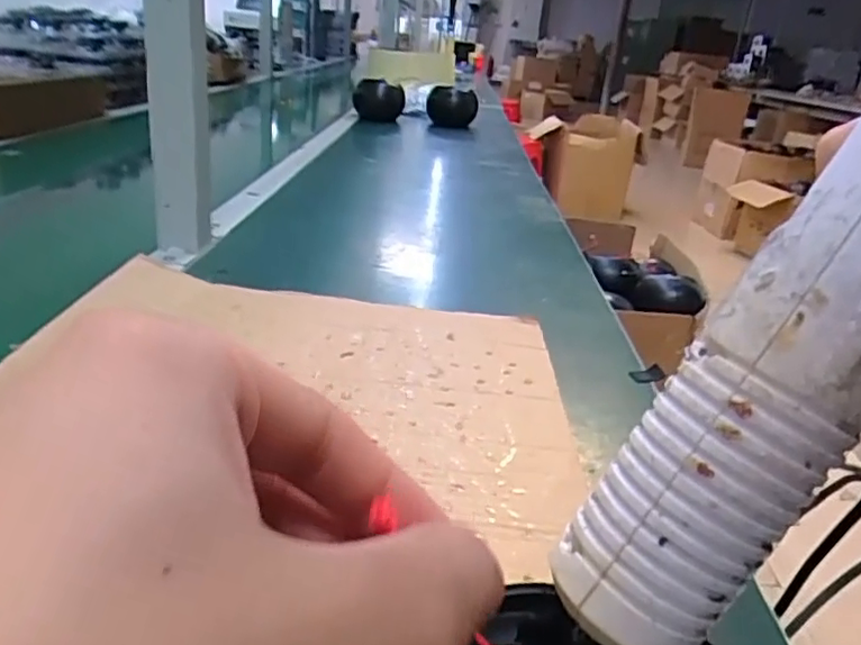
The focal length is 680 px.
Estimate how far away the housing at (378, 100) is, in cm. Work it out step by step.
Edge pixels: (352, 100), (405, 100)
Actual size ~ 13.3 cm
Size in the image = 405 - 352 = 53 px
Depth = focal length * actual size / size in the image = 680 * 13.3 / 53 = 170.6 cm
